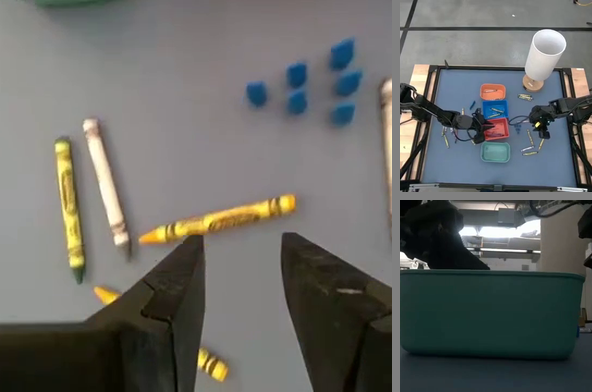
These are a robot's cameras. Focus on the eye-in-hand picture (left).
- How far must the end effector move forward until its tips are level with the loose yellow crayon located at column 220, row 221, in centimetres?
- 8 centimetres
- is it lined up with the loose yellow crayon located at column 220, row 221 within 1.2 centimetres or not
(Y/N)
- N
